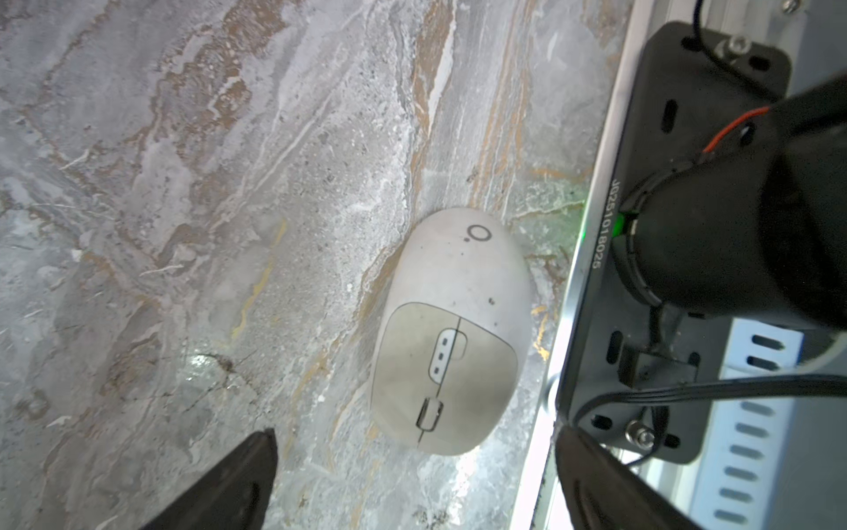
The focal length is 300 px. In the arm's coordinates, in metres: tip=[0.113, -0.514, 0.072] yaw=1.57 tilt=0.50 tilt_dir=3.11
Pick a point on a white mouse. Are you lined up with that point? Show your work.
White mouse: at (454, 337)
Going straight down, the gripper lands at: (415, 407)
Error right in the picture ≈ 0.015 m
Error up in the picture ≈ 0.027 m
Picture right, in the arm's axes = (cos(yaw), sin(yaw)) = (cos(1.57), sin(1.57)) = (0.001, 1.000)
Picture up, in the arm's axes = (-sin(yaw), cos(yaw)) = (-1.000, 0.001)
Move = error right × picture right + error up × picture up = 0.015 × (0.001, 1.000) + 0.027 × (-1.000, 0.001) = (-0.027, 0.015) m
Target = tip + move = (0.113, -0.514) + (-0.027, 0.015) = (0.086, -0.499) m
Length of the move = √((-0.027)² + 0.015²) = 0.031 m
Lined up (within 0.02 m)? 0.031 ≥ 0.02, so no
